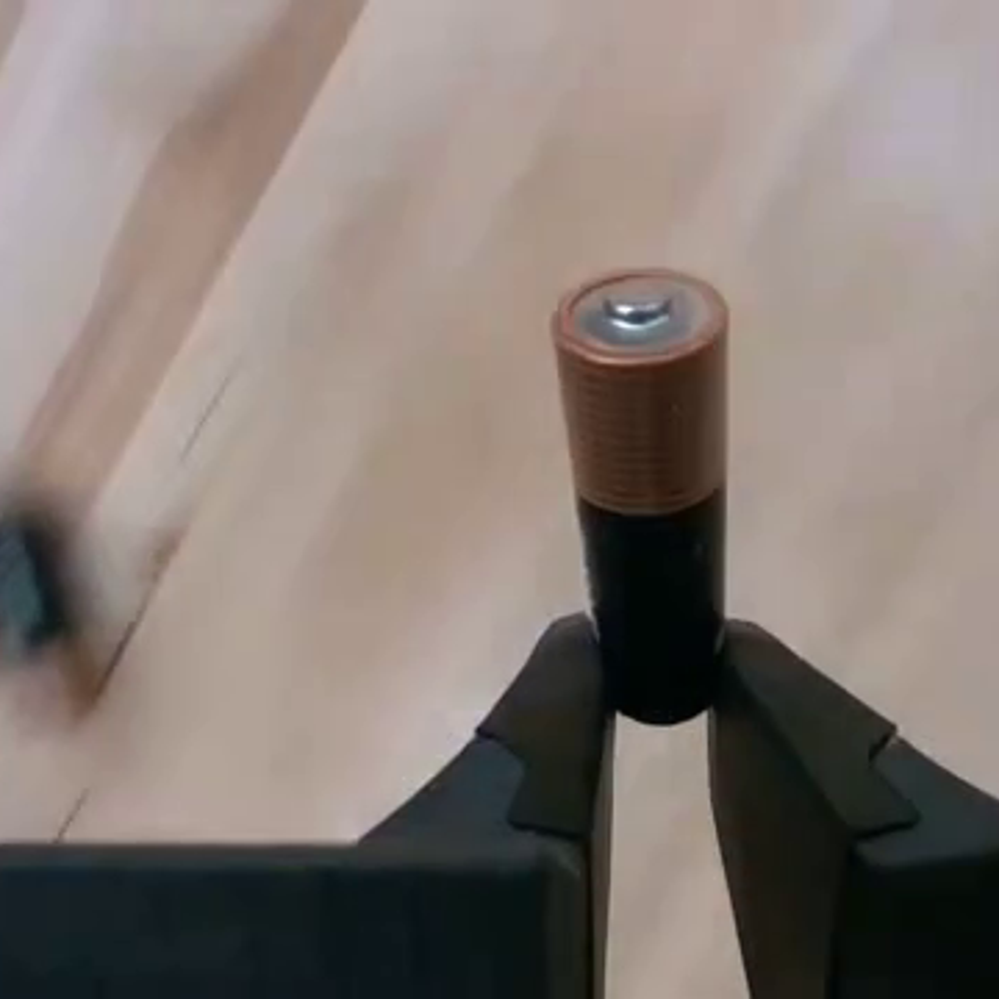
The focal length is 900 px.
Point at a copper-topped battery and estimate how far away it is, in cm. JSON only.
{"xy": [639, 323], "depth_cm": 7.4}
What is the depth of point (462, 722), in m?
0.21
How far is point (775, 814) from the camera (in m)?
0.08
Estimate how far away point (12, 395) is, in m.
0.20
